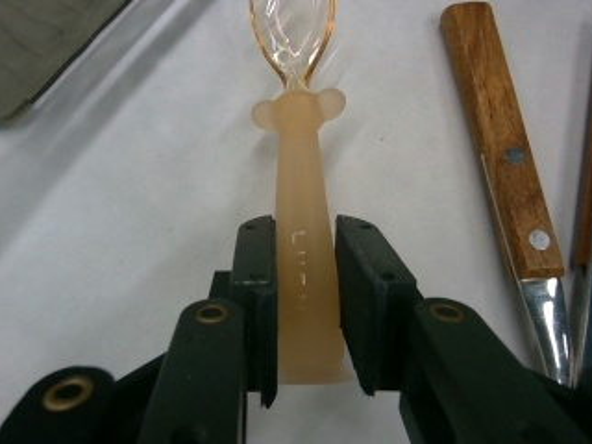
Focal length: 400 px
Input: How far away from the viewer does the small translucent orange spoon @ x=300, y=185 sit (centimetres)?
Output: 9.1 centimetres
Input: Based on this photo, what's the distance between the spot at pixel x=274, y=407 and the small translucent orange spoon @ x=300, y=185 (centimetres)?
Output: 6.3 centimetres
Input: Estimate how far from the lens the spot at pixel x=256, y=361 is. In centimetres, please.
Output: 7.1 centimetres
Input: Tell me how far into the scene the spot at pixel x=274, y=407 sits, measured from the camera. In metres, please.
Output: 0.110 metres
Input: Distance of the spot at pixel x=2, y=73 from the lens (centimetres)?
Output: 12.0 centimetres
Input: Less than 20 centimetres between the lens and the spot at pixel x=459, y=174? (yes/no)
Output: Yes
